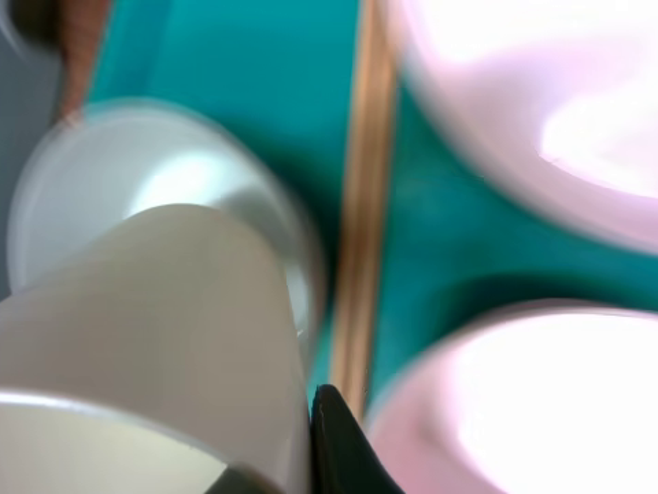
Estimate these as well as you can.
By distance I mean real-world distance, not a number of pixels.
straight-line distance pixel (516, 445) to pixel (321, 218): 0.099 meters.
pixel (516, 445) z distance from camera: 0.145 meters.
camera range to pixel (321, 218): 0.166 meters.
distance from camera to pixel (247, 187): 0.162 meters.
